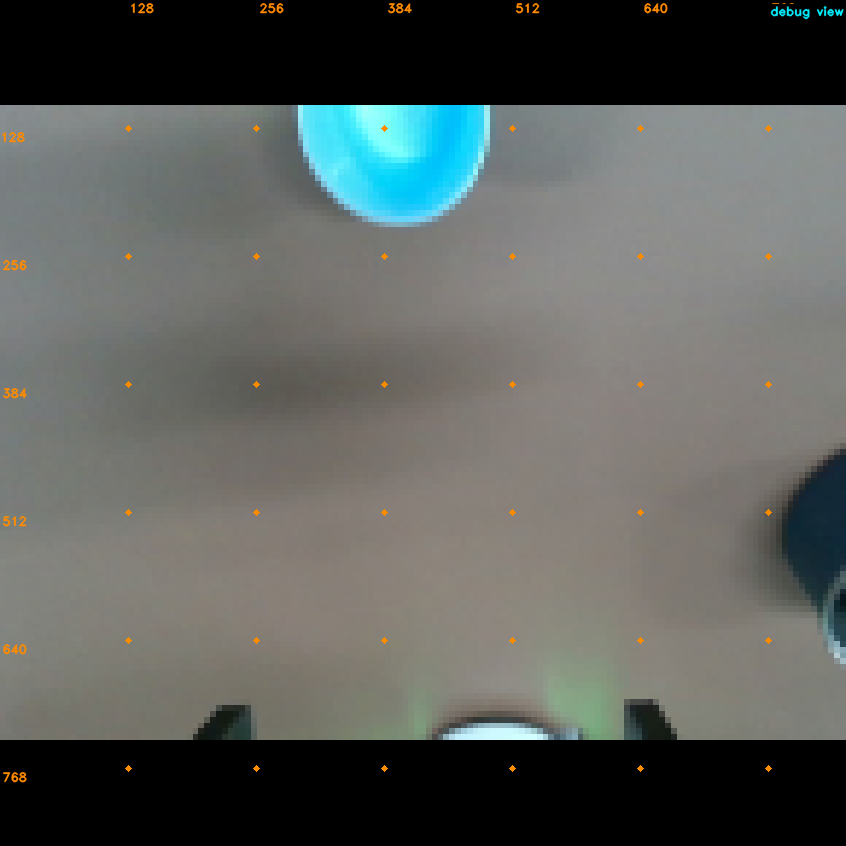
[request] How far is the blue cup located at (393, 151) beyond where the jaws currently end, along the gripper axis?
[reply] That'd be 7.3 in.
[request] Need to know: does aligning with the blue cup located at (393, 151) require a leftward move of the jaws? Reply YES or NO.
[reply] YES
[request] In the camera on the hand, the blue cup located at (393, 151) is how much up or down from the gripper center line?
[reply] 8.3 in up relative to the gripper axis.
